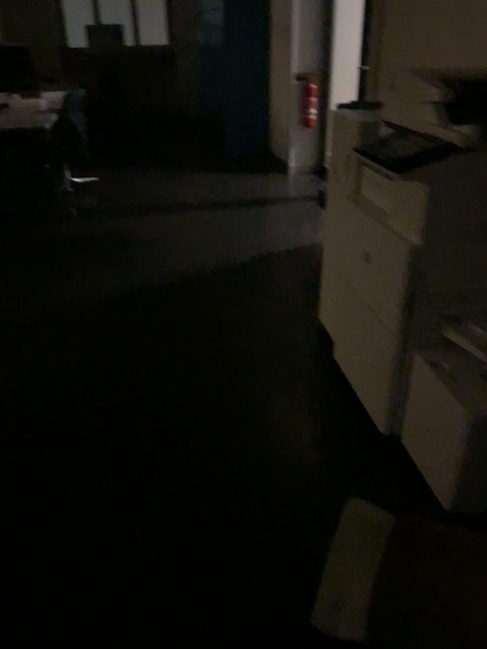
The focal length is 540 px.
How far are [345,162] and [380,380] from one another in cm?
82

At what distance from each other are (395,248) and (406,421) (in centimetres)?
56

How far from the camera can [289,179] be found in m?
4.83

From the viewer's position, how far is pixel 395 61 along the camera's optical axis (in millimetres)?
2934

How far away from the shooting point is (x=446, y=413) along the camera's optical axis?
5.24 feet

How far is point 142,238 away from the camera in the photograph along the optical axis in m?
3.98

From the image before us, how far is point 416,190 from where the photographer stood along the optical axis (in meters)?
1.69

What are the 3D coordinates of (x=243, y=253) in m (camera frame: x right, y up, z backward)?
(0.01, 0.43, -3.61)

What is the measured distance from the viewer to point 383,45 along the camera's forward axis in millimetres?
3049

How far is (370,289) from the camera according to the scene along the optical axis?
183 centimetres

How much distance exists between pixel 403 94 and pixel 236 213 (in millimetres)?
2662

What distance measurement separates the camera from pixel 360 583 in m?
1.16

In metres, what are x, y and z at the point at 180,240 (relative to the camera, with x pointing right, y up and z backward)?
(-0.45, 0.55, -3.91)

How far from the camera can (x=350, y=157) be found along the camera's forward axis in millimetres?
2047

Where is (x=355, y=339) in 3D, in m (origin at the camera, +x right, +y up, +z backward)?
(0.41, -0.08, -1.98)
